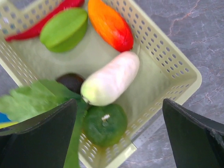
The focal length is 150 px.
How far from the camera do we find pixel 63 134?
4.60 inches

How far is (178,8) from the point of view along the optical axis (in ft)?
1.072

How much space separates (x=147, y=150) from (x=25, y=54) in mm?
299

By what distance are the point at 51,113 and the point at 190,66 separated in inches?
8.16

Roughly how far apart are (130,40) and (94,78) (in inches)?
4.05

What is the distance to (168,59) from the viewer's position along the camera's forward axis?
258mm

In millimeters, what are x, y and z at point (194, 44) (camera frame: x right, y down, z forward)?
(177, -84, 315)

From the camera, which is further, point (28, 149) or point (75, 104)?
point (75, 104)

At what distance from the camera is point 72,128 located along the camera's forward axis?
0.137 m

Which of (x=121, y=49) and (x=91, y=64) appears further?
(x=91, y=64)

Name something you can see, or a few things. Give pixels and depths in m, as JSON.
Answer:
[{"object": "white radish", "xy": [112, 78], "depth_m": 0.227}, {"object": "pale green basket", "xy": [183, 66], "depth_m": 0.237}]

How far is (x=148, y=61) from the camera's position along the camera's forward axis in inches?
11.98

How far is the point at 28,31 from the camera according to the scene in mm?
281

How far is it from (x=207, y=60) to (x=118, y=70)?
0.212m

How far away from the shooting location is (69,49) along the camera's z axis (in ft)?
0.969

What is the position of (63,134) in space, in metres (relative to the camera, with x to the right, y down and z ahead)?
(-0.037, 0.038, 0.117)

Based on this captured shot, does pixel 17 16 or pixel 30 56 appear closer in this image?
pixel 17 16

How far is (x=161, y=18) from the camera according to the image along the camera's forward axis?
0.322 m
